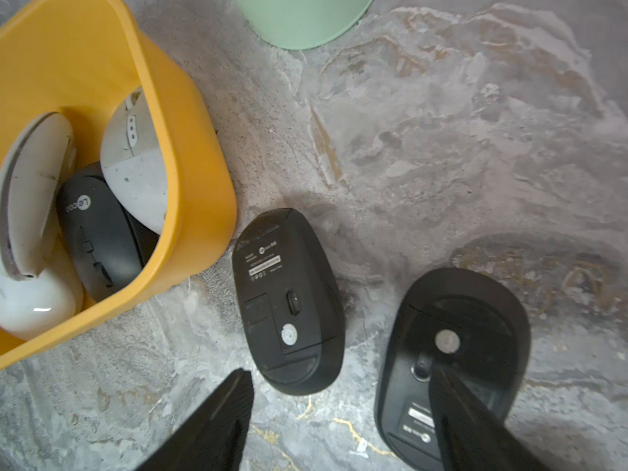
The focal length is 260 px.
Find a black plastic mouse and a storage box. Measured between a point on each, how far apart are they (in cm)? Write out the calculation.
Black plastic mouse: at (286, 285), depth ≈ 14.0 cm
Storage box: at (66, 59), depth ≈ 17.4 cm
Gap in the image plane ≈ 20.3 cm
Depth gap = 17.4 - 14.0 = 3.4 cm
Total distance = √(gap in the image plane² + depth gap²) = √(20.3² + 3.4²) = 20.6 cm
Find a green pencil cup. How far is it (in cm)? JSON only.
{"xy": [296, 25], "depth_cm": 16.4}
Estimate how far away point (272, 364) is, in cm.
14.0
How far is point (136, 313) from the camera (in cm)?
19.9
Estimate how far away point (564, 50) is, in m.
0.144
